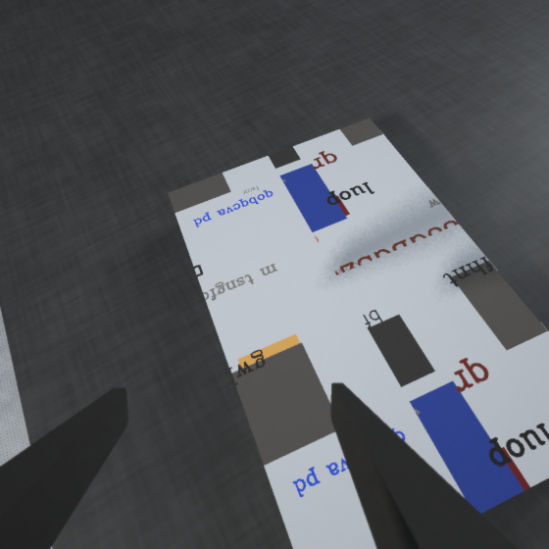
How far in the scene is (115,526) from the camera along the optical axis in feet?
0.60

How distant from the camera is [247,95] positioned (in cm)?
33.4

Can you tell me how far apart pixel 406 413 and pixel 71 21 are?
1.804 feet

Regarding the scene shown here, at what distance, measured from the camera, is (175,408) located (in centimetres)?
20.9

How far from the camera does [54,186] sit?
0.984 feet

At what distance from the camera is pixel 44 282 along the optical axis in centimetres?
25.7

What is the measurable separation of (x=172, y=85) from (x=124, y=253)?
0.19m

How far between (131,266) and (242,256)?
9.3 centimetres

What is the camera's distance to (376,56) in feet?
1.13

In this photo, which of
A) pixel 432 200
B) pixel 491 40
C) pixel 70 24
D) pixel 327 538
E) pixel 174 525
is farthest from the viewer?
pixel 70 24

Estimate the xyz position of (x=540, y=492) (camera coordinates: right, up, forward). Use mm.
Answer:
(134, -110, 175)

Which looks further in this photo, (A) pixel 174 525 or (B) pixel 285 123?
(B) pixel 285 123

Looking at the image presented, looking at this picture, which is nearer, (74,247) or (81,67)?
(74,247)

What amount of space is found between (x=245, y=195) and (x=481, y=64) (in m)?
0.27

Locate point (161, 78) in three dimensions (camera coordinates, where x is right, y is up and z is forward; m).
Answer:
(-0.116, 0.200, 0.357)

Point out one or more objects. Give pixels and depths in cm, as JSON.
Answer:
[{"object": "book", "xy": [369, 318], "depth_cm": 19.4}]

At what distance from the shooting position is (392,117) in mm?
304

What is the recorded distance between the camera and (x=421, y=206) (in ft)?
0.74
